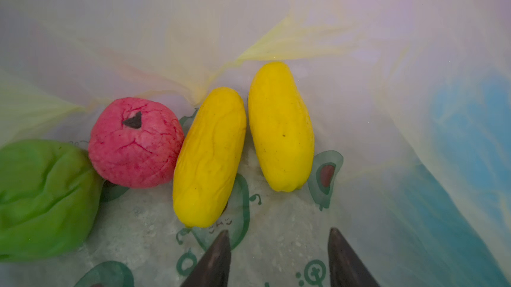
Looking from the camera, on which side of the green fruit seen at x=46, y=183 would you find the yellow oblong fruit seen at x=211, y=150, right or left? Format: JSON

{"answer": "right"}

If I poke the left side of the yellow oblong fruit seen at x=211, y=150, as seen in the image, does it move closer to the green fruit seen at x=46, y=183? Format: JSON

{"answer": "no"}

